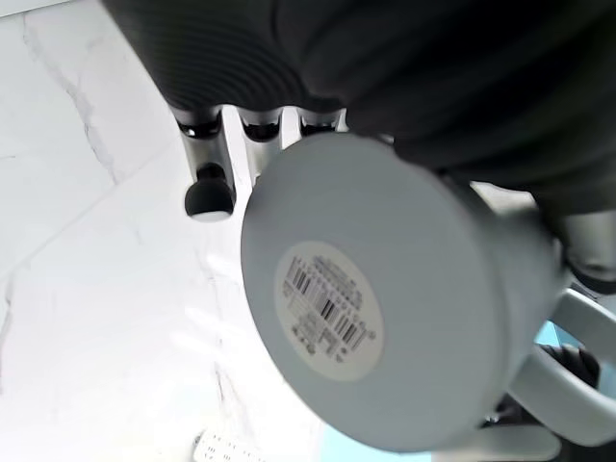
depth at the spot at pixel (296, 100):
8.6 centimetres
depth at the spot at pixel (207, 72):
7.2 centimetres
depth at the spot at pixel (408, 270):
7.7 centimetres
